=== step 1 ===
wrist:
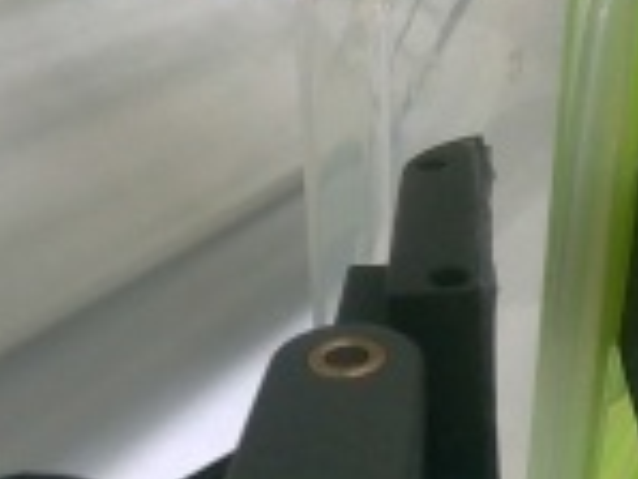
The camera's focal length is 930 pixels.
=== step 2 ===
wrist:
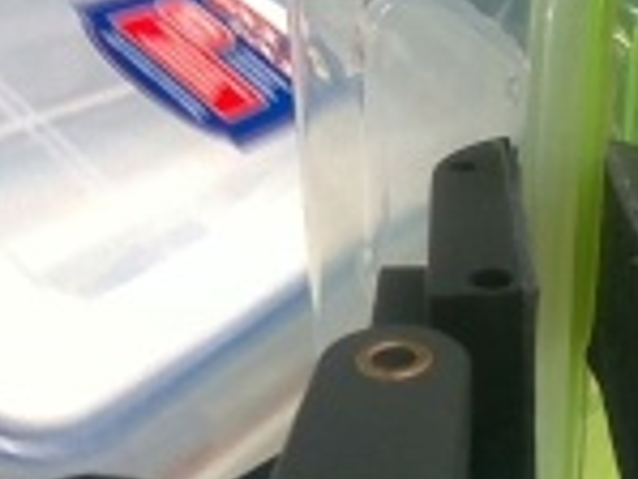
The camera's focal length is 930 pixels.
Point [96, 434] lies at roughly 6.1 inches from the camera.
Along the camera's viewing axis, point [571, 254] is 3.9 inches out.
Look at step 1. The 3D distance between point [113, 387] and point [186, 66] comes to 5.7 inches.
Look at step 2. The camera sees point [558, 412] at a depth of 4.1 inches.
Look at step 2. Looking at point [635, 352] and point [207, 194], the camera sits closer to point [635, 352].
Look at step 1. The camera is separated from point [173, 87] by 15.4 inches.
